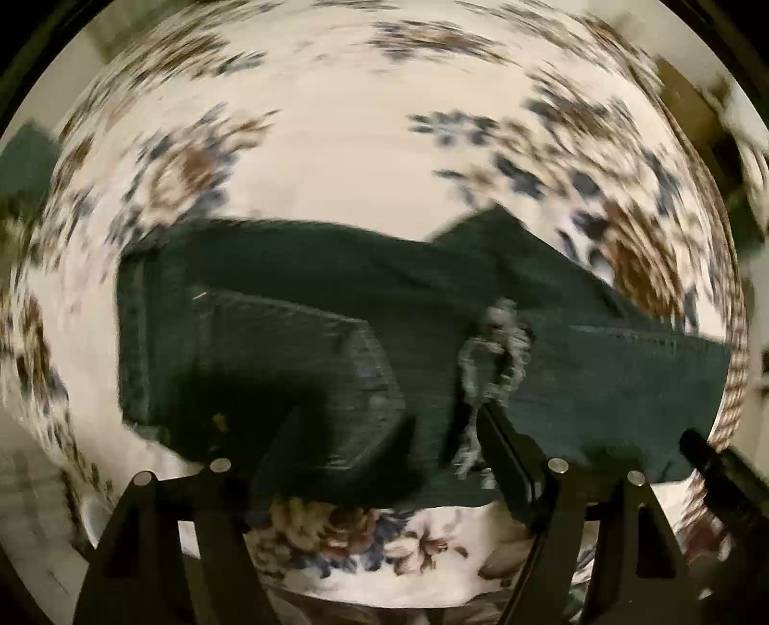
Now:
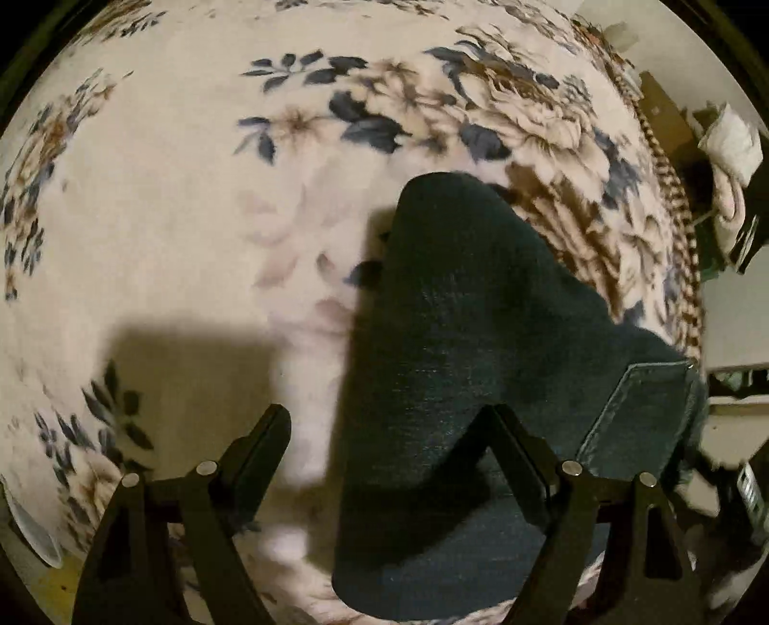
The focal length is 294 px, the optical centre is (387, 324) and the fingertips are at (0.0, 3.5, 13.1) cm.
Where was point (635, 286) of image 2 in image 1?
[688, 274]
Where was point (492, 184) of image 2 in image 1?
[597, 218]
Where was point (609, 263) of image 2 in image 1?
[669, 259]
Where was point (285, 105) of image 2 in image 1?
[467, 163]
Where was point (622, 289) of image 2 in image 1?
[680, 277]
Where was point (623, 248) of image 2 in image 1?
[676, 246]
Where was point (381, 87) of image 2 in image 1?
[517, 147]
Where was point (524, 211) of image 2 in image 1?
[615, 231]
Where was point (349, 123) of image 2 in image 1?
[511, 178]
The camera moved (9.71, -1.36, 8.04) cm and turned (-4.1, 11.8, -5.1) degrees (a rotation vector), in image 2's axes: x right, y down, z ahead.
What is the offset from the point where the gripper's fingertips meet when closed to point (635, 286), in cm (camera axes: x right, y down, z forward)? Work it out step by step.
Match in image 1: (688, 274)
Lens distortion: too large to triangulate
Depth by eye: about 19.6 cm
Right of the camera: about 22.8 cm
Down from the camera: about -3.5 cm
Offset = (right, down, depth) - fingertips = (22.8, -3.5, 19.6) - (0.0, 3.5, 13.1) = (22.8, -7.0, 6.5) cm
Between the fingers? no
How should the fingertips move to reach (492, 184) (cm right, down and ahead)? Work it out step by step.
Match in image 1: (597, 218)
Lens distortion: too large to triangulate
Depth by eye: about 16.5 cm
Right of the camera: about 6.8 cm
Down from the camera: about -9.0 cm
Offset = (right, down, depth) - fingertips = (6.8, -9.0, 16.5) - (0.0, 3.5, 13.1) = (6.8, -12.5, 3.4) cm
Between the fingers? no
